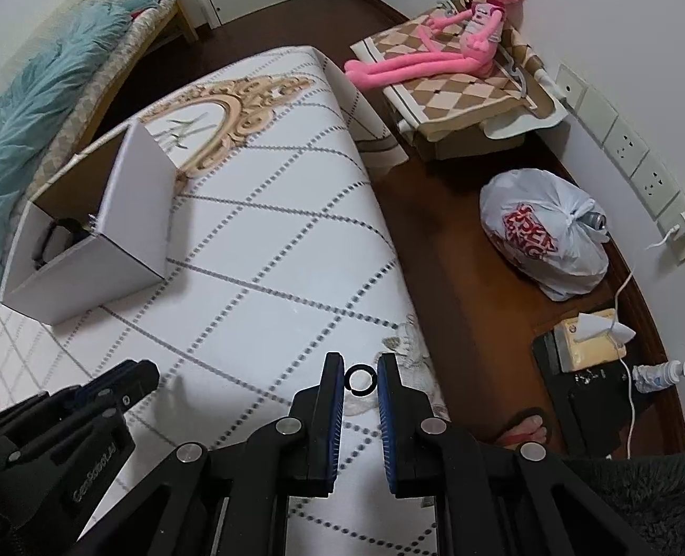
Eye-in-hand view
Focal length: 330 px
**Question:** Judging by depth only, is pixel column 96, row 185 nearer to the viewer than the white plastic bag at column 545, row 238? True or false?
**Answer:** true

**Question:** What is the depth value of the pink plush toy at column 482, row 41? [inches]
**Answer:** roughly 17.7 in

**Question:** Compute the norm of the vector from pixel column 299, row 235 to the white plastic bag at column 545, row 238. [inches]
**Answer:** roughly 16.4 in

